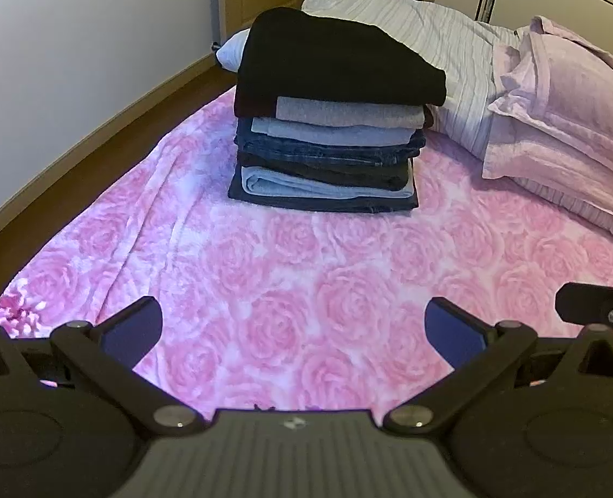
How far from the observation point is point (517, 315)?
1.980ft

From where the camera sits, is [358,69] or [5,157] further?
[5,157]

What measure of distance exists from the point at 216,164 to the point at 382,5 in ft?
2.477

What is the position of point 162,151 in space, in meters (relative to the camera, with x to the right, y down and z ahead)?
(-0.271, -0.180, 0.719)

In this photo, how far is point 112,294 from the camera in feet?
1.768

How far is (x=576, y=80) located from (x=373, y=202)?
1.531 ft

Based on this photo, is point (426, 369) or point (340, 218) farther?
point (340, 218)

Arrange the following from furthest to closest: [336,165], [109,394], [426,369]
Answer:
[336,165], [426,369], [109,394]

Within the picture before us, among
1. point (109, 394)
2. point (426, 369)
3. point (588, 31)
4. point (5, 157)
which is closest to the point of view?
point (109, 394)

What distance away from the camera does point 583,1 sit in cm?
138.9

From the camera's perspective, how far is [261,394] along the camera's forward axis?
1.602 feet

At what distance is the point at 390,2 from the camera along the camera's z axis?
3.471ft

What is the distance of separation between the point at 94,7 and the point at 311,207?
3.716 ft

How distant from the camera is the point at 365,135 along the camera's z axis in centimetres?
58.3

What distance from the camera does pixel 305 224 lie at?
667mm

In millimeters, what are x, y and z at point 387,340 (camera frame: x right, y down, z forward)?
(115, 131, 561)

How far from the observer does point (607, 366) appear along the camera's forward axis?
0.071 m

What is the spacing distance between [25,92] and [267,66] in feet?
3.381

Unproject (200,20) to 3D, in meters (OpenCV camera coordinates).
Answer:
(-0.482, -1.033, 1.606)

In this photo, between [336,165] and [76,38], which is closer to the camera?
[336,165]

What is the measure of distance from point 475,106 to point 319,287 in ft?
1.578

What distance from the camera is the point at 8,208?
1.209 m

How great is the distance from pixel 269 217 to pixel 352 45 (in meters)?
0.322
